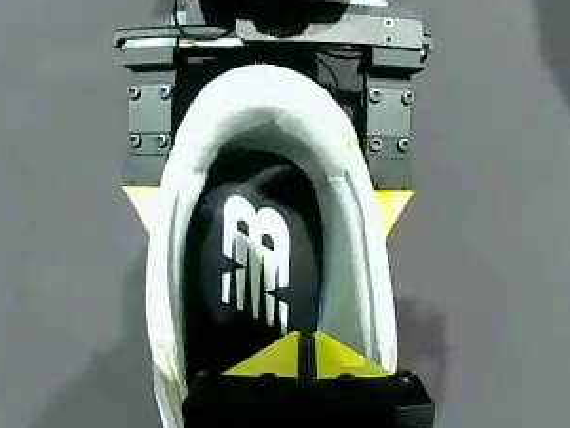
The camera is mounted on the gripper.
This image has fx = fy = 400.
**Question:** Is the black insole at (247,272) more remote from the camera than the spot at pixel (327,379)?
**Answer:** yep

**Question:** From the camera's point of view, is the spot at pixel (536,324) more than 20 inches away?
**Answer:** nope

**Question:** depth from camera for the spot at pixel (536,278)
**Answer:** 8.4 inches

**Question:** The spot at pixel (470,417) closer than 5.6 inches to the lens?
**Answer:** nope

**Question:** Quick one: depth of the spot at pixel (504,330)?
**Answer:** 8.2 inches

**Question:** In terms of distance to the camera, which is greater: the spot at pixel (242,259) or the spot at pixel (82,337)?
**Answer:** the spot at pixel (82,337)

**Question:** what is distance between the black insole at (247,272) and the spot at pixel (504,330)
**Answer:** 6.2 inches

